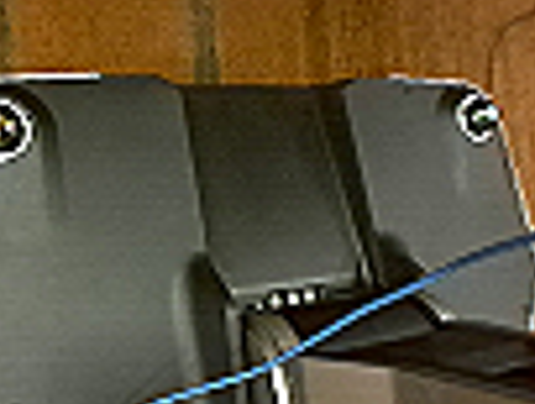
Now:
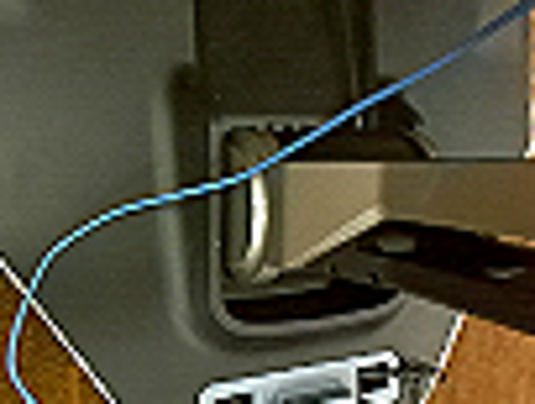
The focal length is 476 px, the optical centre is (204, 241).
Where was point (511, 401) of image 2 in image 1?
out of view
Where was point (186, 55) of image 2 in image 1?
[196, 244]
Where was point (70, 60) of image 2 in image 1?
[95, 268]
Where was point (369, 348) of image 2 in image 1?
out of view
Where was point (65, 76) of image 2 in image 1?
[91, 282]
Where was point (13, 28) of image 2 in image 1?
[44, 249]
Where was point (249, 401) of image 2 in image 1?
out of view
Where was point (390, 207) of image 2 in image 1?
out of view
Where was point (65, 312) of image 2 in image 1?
out of view
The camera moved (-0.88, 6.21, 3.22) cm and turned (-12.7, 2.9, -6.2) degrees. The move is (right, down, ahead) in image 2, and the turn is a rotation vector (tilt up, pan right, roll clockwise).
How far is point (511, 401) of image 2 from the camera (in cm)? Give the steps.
In image 1: out of view, so can't triangulate
Estimated depth ≈ 108.0 cm
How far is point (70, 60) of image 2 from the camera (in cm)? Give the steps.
In image 1: (95, 268)
Lens distortion: small
Without the rotation = (95, 268) rotated by (12.7, -2.9, 6.2) degrees = (71, 148)
Parallax in y = 148 - 60 = 88 px
Pixels from centre = 148 - 241 = -93 px
Depth = (focal length * move down - pixels from centre * move ahead) / parallax = (476 * 6.21 - (-93) * 3.22) / 88 = (2955.96 - (-299.46)) / 88 = 3255.42 / 88 = 37.0 cm
